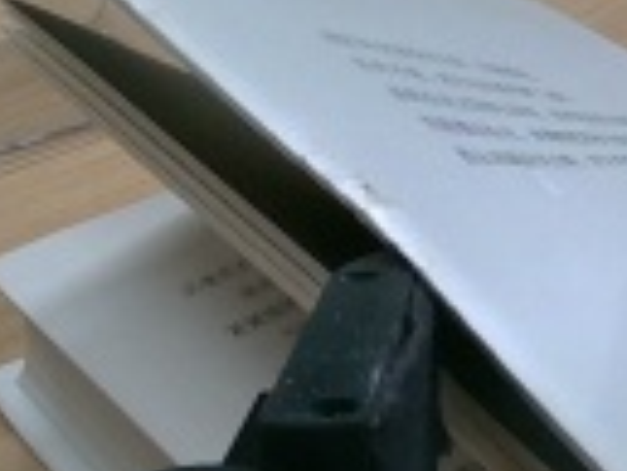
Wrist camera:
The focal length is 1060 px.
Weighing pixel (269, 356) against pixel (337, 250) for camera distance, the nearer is pixel (337, 250).
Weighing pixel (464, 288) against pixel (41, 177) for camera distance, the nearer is pixel (464, 288).
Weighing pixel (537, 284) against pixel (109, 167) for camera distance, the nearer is pixel (537, 284).
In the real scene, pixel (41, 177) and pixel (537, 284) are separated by 18.3 centimetres, point to point.
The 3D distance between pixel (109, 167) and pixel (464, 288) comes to 18.3 centimetres.
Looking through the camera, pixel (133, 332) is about 18.2 centimetres away.
